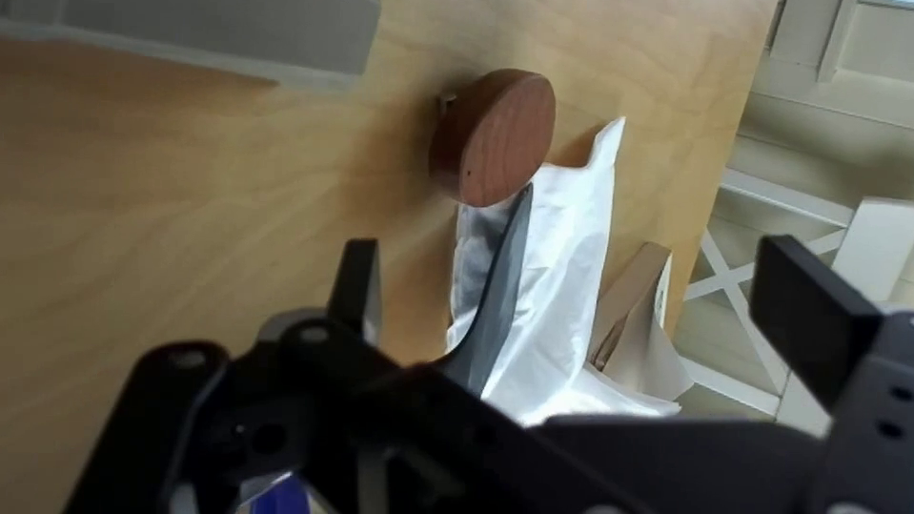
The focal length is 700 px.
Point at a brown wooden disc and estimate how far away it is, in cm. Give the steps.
Location: (492, 140)
Opposite edges: (457, 199), (531, 73)
Size in pixels = √((531 − 457)² + (199 − 73)²) = 146 px
Physical size ≈ 6.0 cm
Depth = focal length × physical size / size in pixels = 700 × 6.0 / 146 = 28.8 cm
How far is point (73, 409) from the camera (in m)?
0.198
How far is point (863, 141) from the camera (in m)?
1.160
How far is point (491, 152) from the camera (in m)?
0.279
